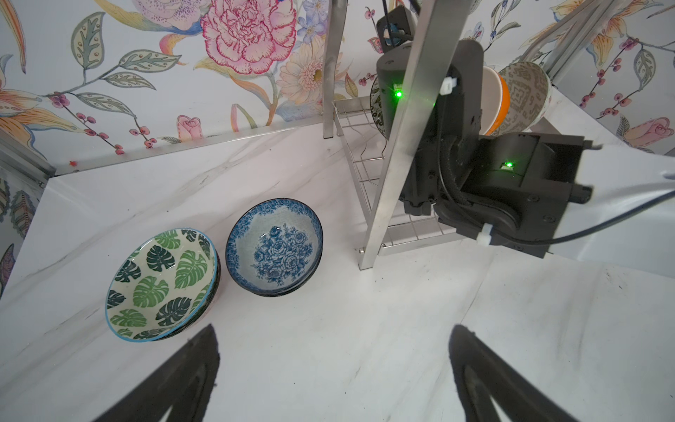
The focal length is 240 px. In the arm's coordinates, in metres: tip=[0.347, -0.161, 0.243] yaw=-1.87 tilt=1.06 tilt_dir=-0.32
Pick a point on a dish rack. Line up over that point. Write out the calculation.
Dish rack: pixel (399, 146)
Going straight down, the gripper lands at: (330, 363)
Error right in the image ≈ 0.044 m
Error up in the image ≈ 0.108 m
Image right, in the arm's axes = (cos(yaw), sin(yaw)) = (cos(-1.87), sin(-1.87)) = (-0.295, -0.956)
Image up, in the arm's axes = (-sin(yaw), cos(yaw)) = (0.956, -0.295)
Move = error right × image right + error up × image up = 0.044 × (-0.295, -0.956) + 0.108 × (0.956, -0.295) = (0.090, -0.074) m
Goal = tip + move = (0.347, -0.161) + (0.090, -0.074) = (0.437, -0.235) m
Length of the move = √(0.090² + (-0.074)²) = 0.117 m
Already lined up (within 0.02 m)? 0.117 ≥ 0.02, so no
